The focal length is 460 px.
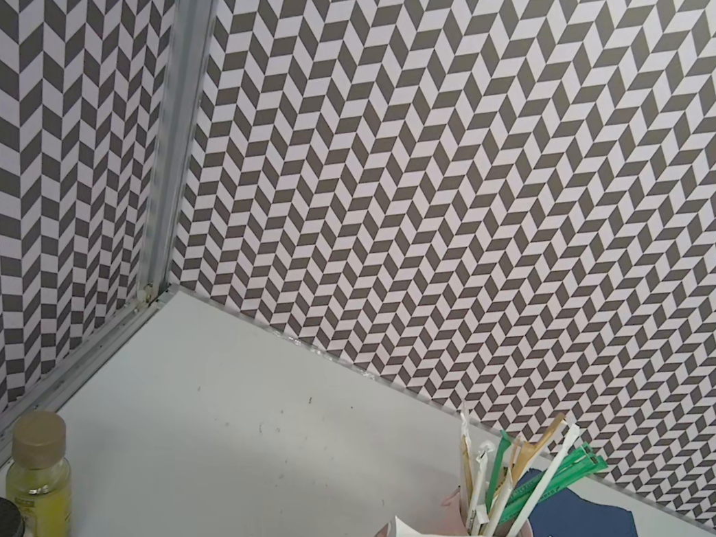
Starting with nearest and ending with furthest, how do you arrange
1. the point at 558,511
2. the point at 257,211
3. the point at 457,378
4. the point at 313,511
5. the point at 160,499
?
the point at 160,499 → the point at 313,511 → the point at 558,511 → the point at 257,211 → the point at 457,378

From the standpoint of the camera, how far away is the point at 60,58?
0.441m

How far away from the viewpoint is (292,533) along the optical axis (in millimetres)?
476

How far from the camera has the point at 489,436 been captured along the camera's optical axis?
0.746m

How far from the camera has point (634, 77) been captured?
561mm

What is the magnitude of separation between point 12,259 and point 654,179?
72.6 cm

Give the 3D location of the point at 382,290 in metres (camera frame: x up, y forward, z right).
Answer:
(-0.038, 0.703, 0.043)

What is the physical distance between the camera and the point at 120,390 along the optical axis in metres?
0.544

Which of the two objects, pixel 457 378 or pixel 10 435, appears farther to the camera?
pixel 457 378

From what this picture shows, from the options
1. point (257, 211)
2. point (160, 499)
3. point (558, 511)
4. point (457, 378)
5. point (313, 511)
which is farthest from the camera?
point (457, 378)

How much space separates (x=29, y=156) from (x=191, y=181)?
24.7 cm

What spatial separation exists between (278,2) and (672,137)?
1.624 ft

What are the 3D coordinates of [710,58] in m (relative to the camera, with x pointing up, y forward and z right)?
(0.223, 0.543, 0.407)

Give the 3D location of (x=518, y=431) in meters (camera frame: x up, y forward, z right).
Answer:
(-0.273, 0.770, 0.289)

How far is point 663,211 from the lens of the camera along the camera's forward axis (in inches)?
23.98

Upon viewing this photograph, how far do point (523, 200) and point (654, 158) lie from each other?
16.3 cm

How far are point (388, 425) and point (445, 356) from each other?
0.475 feet

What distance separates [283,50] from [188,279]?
0.342 m

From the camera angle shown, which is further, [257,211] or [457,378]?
[457,378]

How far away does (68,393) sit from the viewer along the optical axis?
536 millimetres

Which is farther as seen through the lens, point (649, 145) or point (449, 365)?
point (449, 365)

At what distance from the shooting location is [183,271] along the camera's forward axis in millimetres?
737

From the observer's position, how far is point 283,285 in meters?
0.723
